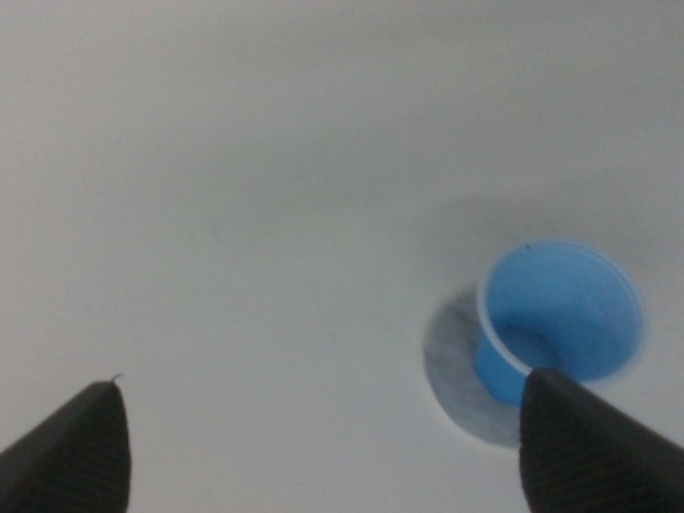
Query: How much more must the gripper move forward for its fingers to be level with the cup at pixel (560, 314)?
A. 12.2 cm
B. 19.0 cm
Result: B. 19.0 cm
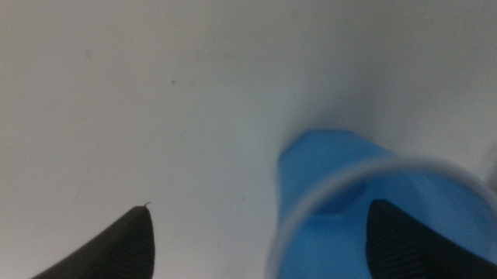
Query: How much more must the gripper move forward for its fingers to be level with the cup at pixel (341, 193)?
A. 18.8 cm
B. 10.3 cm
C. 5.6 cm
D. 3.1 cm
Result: C. 5.6 cm
